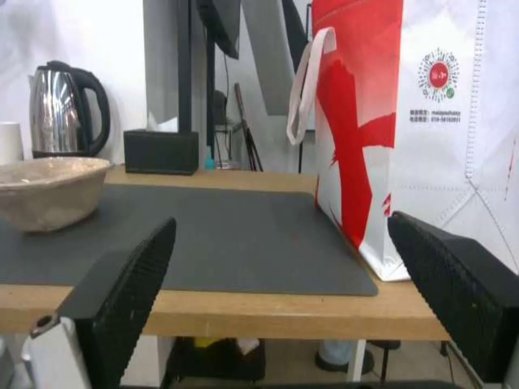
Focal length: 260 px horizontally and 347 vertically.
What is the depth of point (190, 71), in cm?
95.9
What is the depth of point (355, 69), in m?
0.329
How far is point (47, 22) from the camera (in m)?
0.824
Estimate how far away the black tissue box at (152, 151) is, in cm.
76.6
